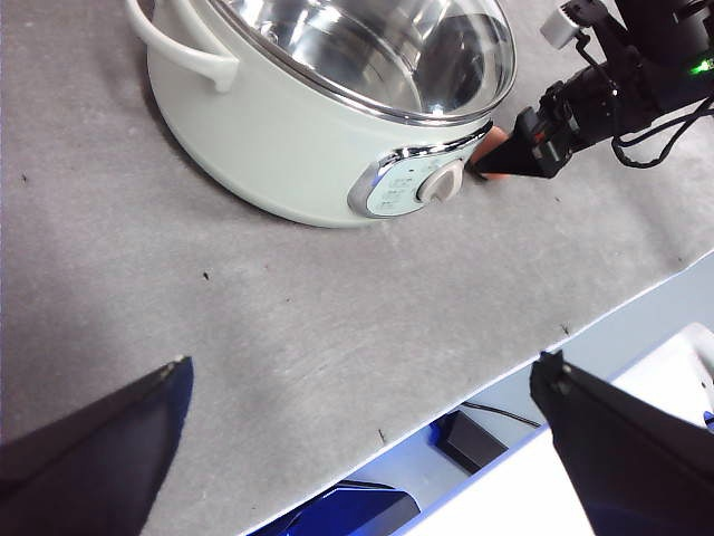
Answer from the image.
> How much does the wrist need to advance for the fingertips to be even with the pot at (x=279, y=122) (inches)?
7.3 in
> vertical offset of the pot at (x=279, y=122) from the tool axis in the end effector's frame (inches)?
up by 1.9 in
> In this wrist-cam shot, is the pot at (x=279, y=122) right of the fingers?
no
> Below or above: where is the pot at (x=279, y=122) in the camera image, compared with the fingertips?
above
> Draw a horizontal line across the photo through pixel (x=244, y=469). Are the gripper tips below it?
no
